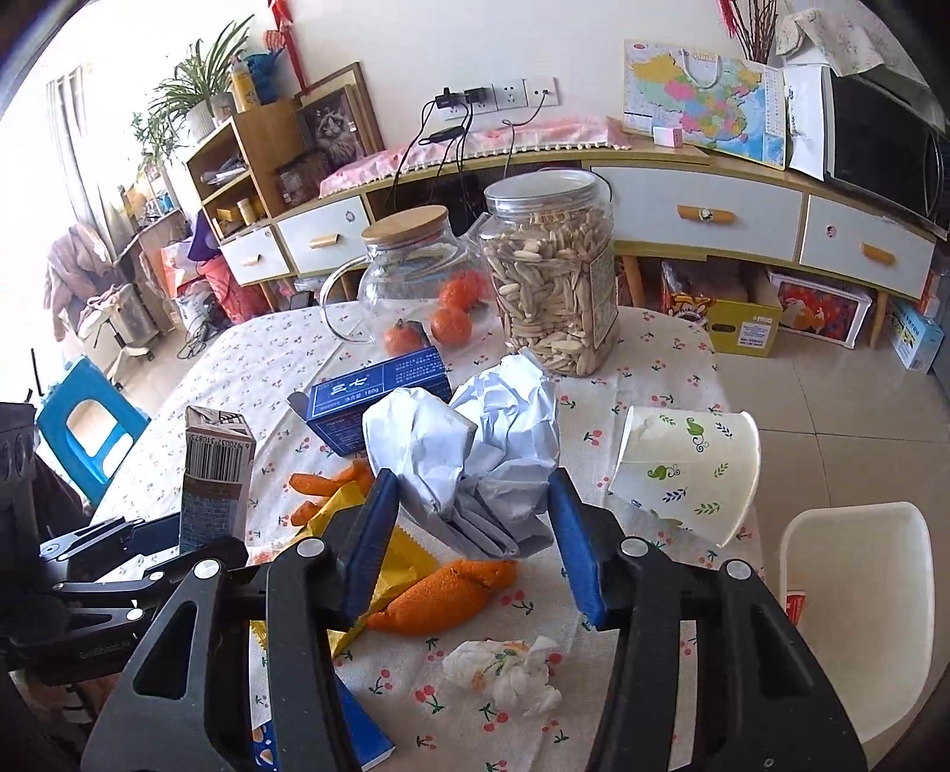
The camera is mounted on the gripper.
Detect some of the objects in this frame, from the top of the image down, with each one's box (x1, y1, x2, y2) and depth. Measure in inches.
sunflower seed jar: [479, 169, 618, 376]; 9.2 in
glass pitcher: [319, 205, 498, 356]; 12.5 in
blue box: [304, 347, 451, 456]; 9.8 in
white paper cup: [609, 407, 761, 547]; 6.4 in
yellow snack wrapper: [250, 482, 439, 657]; 7.7 in
crumpled white tissue: [443, 636, 562, 716]; 5.1 in

